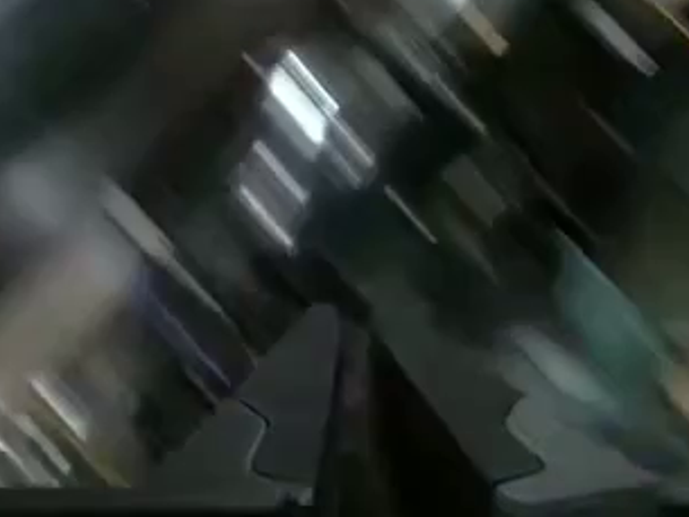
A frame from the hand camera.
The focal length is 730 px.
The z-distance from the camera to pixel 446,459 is 73 millimetres.
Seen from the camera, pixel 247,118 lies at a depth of 2009 millimetres.
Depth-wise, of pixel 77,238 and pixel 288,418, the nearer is pixel 288,418.
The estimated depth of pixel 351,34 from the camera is 2006 millimetres.
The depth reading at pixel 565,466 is 64 millimetres.
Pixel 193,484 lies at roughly 58 millimetres from the camera.
